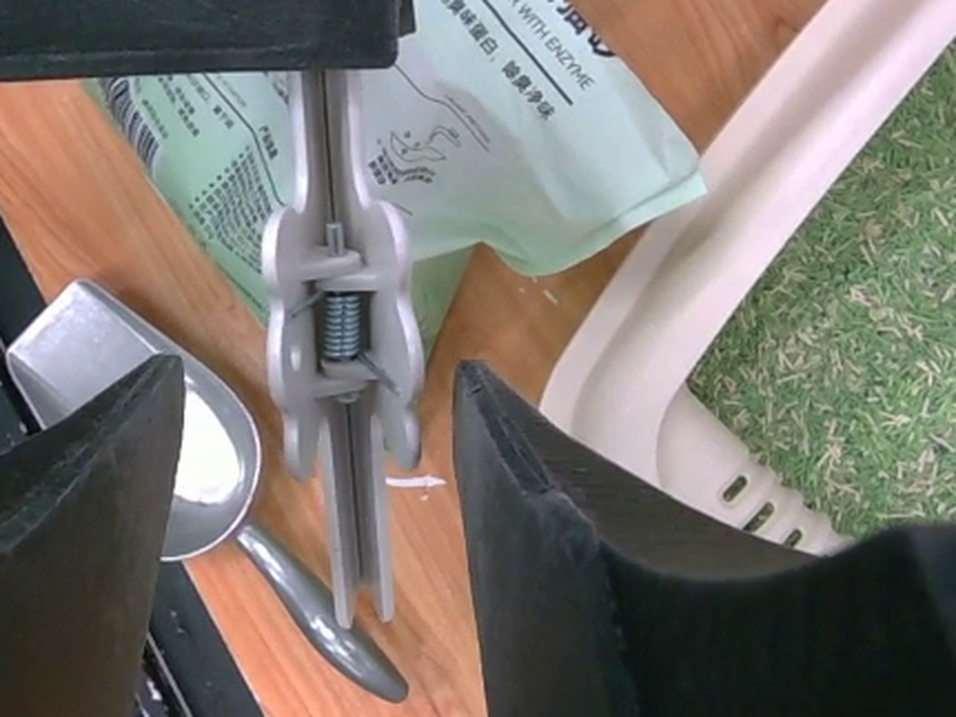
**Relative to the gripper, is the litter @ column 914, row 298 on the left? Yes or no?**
no

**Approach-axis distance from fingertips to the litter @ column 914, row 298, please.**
14.3 centimetres

